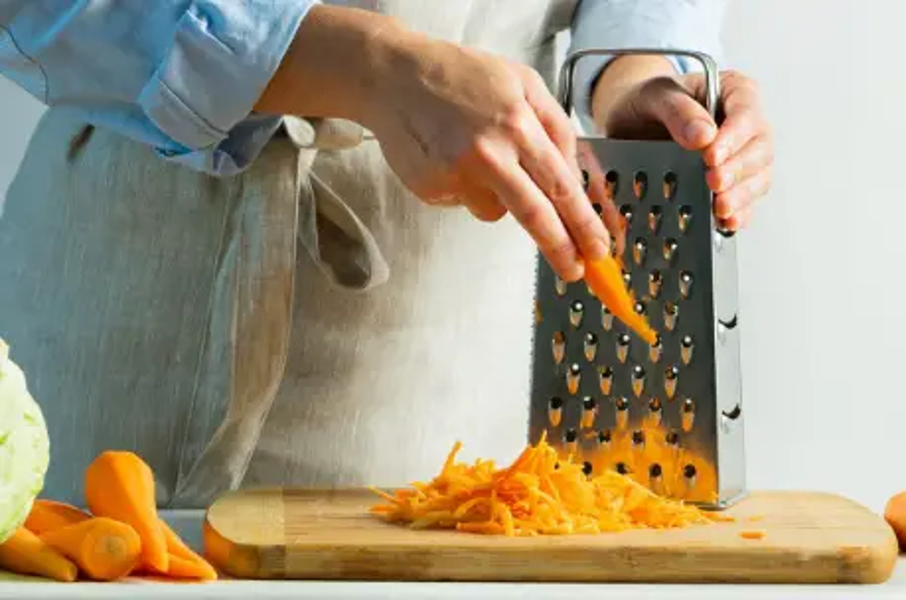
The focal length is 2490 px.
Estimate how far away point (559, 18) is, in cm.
164.1
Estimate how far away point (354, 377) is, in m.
1.550
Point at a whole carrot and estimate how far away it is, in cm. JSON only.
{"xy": [127, 500], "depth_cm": 120.0}
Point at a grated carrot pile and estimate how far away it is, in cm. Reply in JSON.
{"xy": [533, 498], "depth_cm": 122.9}
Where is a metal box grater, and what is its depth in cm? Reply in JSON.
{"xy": [679, 302], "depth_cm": 139.2}
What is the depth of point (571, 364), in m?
1.408
